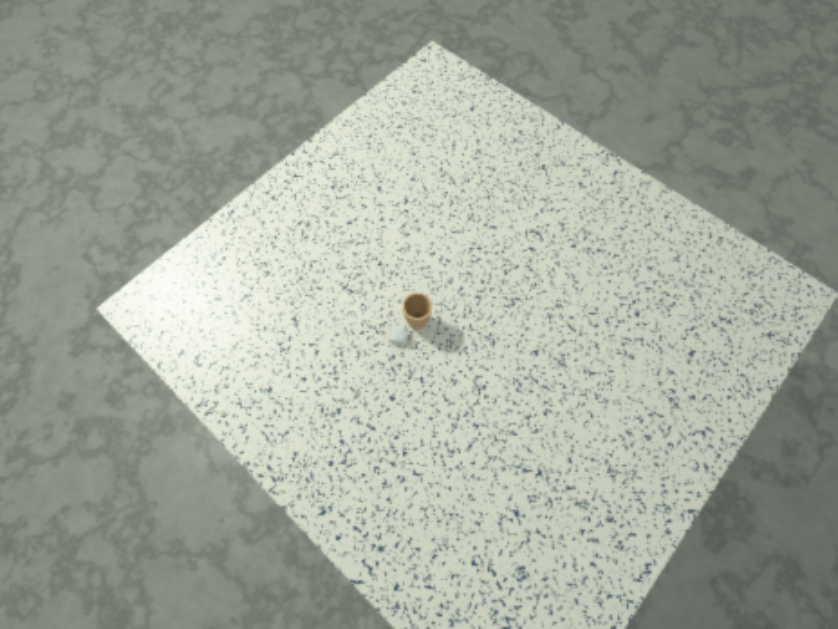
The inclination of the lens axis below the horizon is 67 degrees.
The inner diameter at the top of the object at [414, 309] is 47 millimeters.
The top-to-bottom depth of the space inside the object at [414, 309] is 67 millimeters.
